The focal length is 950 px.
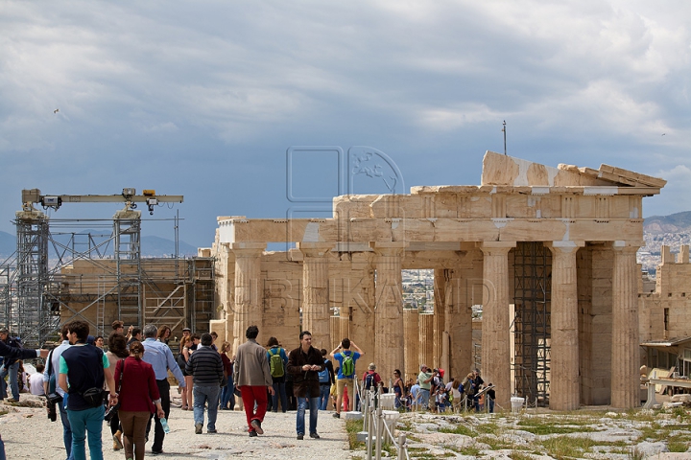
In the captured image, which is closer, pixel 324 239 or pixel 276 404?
pixel 276 404

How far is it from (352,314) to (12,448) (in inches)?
786

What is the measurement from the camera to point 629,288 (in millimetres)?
26812

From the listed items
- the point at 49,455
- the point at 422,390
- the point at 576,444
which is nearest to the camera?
the point at 49,455

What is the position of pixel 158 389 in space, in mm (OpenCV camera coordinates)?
(-2458, 2104, 12516)

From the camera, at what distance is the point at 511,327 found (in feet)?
101

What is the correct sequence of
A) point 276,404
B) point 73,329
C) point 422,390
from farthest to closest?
point 422,390 > point 276,404 > point 73,329

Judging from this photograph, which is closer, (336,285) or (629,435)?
(629,435)

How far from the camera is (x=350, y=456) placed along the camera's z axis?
1282cm

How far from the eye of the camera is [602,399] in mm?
28516

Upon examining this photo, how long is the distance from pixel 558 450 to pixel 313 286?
453 inches

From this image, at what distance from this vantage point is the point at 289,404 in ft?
66.4

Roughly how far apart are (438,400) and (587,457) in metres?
8.69

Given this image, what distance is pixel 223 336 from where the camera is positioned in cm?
2894

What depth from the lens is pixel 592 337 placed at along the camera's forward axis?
28.5m

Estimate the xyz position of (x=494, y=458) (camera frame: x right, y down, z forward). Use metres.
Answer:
(2.06, 3.16, 13.14)

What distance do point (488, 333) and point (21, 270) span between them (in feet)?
59.0

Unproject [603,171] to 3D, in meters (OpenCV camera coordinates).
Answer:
(7.19, -1.65, 26.53)

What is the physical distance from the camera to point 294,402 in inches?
800

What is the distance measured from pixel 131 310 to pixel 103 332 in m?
1.71

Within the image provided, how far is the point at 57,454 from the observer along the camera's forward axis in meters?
12.4

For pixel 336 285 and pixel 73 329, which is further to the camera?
pixel 336 285

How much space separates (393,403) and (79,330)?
22.7ft
